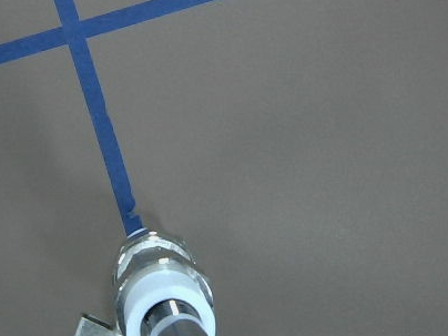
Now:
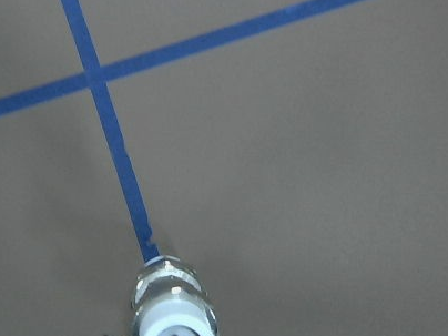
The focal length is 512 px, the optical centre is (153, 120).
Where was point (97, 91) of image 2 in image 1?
[75, 48]
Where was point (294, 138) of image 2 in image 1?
[291, 102]
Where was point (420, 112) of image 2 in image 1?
[425, 76]
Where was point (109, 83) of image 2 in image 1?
[89, 40]
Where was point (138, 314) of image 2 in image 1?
[121, 289]
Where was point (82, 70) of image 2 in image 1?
[60, 25]
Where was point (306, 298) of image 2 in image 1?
[301, 276]
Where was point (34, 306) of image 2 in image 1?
[5, 285]
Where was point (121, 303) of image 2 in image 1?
[101, 281]
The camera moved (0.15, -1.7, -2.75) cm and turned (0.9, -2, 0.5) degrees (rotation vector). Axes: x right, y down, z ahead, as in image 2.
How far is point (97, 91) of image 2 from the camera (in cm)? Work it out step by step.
In image 1: (75, 48)
Lens distortion: small
Without the rotation = (75, 48) rotated by (-0.9, 2, -0.5) degrees = (93, 57)
Disparity in y = 57 − 91 = -34 px
Pixels from centre = 57 − 120 = -63 px
Depth = (focal length × move down − pixels from centre × move ahead) ÷ disparity = (512 × (-1.7) − (-63) × (-2.75)) ÷ (-34) = (-870.4 − 173.25) ÷ (-34) = -1043.65 ÷ (-34) = 30.7 cm
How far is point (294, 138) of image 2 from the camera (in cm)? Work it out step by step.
In image 1: (291, 102)
Lens distortion: small
Without the rotation = (291, 102) rotated by (-0.9, 2, -0.5) degrees = (310, 109)
Disparity in y = 109 − 138 = -29 px
Pixels from centre = 109 − 120 = -11 px
Depth = (focal length × move down − pixels from centre × move ahead) ÷ disparity = (512 × (-1.7) − (-11) × (-2.75)) ÷ (-29) = (-870.4 − 30.25) ÷ (-29) = -900.65 ÷ (-29) = 31.1 cm
